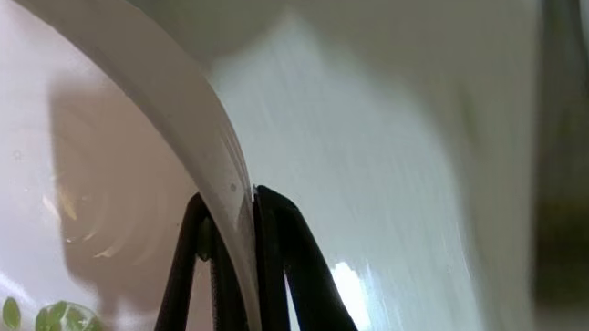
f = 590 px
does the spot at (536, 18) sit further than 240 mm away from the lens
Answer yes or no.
yes
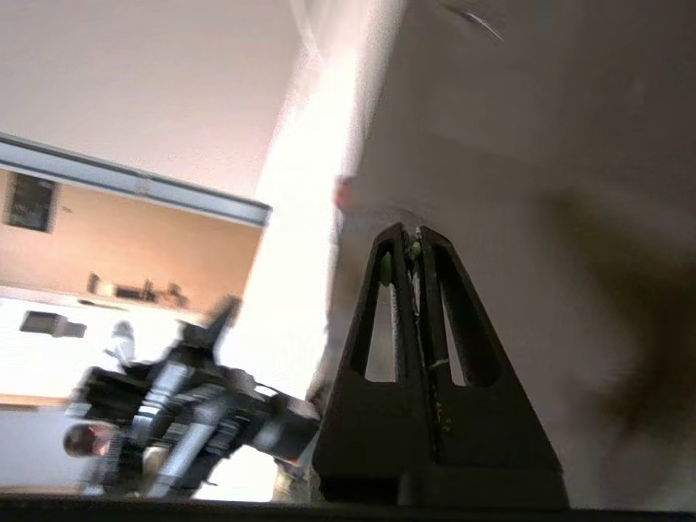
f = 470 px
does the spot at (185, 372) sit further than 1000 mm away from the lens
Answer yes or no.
no
